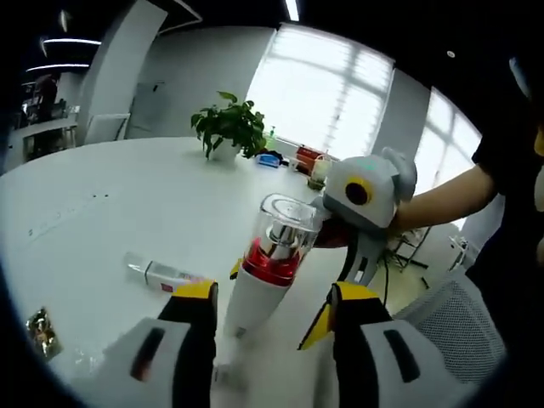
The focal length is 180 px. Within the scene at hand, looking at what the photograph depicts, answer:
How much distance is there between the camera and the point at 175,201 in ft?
1.231

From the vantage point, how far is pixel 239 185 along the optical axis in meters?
0.610

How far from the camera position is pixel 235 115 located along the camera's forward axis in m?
0.704

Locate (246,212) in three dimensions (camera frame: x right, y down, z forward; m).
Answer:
(-0.075, 0.023, 0.451)

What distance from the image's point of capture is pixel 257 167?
973 millimetres

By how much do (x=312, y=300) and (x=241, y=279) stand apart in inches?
7.30

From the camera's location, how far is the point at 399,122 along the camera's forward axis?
1.793 m

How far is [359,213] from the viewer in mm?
156

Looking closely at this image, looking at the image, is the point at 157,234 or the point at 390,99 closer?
the point at 157,234

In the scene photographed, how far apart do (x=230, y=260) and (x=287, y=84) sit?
2.401 m

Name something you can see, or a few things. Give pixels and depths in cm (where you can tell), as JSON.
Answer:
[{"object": "potted plant", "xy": [229, 126], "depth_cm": 69.7}, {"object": "small shiny wrapper", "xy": [40, 331]}, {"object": "small clear tube", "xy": [161, 272]}, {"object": "white bottle", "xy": [271, 264], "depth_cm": 10.8}, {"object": "white table", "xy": [127, 195], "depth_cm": 31.3}]

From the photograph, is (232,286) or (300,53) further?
(300,53)

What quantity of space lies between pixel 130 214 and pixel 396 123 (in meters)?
2.666

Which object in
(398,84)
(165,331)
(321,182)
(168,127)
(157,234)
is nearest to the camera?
(165,331)

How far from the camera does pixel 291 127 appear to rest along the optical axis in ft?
7.160

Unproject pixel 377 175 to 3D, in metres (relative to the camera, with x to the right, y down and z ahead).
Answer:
(0.086, -0.023, 0.132)

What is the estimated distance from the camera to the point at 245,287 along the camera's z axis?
0.115 meters

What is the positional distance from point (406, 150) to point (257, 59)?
2.394m
